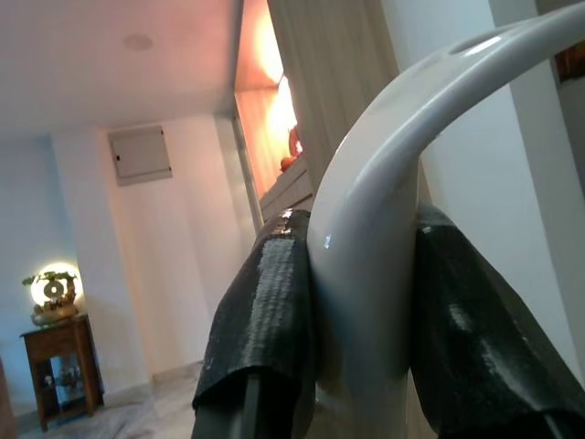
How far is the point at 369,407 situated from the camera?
0.073m

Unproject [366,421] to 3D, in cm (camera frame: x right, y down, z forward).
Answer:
(1.5, 4.2, 7.5)

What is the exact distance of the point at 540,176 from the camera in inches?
37.16

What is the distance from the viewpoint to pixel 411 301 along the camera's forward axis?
6.9cm

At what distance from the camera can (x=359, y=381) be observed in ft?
0.233

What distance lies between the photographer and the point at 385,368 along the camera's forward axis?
0.071 m

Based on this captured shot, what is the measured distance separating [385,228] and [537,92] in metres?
1.122

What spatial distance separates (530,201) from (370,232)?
42.52 inches

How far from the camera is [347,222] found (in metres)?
0.062

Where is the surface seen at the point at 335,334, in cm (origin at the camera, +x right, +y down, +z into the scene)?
(0.8, 2.2, 6.8)

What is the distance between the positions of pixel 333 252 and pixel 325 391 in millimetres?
30

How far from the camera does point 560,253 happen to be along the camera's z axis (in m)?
0.934

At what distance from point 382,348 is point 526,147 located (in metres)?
1.074

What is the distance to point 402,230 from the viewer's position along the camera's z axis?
0.064m

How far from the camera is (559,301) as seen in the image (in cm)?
93.7

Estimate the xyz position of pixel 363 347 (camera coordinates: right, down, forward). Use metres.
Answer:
(0.013, 0.025, 0.068)
